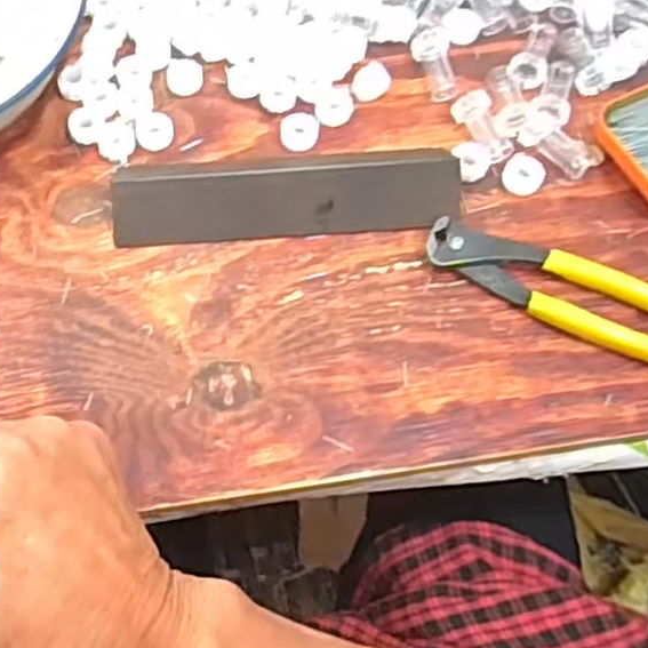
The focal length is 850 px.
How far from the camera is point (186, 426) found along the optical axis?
433 mm

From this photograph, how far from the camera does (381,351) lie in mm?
460

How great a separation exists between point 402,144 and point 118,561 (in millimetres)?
349

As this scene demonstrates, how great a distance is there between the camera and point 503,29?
557mm

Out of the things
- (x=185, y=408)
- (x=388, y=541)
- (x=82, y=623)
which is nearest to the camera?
(x=82, y=623)

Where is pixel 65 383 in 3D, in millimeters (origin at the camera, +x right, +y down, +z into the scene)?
(-137, 32, 434)

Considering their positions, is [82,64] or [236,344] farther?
[82,64]

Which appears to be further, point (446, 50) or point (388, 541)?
point (388, 541)

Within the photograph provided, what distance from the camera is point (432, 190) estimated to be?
19.24 inches

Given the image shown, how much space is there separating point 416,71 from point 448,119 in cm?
4.1

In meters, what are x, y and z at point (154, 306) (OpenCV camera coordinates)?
(-0.094, -0.009, 0.458)

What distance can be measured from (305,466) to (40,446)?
8.00 inches

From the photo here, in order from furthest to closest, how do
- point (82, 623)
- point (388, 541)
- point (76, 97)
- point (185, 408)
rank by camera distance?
point (388, 541) → point (76, 97) → point (185, 408) → point (82, 623)

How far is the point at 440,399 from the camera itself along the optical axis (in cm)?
45.5

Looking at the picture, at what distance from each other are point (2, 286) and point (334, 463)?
0.675ft

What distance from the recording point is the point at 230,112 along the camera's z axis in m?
0.515

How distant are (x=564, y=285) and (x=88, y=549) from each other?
327 mm

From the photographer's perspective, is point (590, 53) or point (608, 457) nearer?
point (608, 457)

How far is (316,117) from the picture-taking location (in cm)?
51.2

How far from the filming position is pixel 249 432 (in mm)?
435

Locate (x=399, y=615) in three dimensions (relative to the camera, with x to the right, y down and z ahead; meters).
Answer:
(0.045, 0.184, 0.560)

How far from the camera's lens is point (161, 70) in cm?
51.6
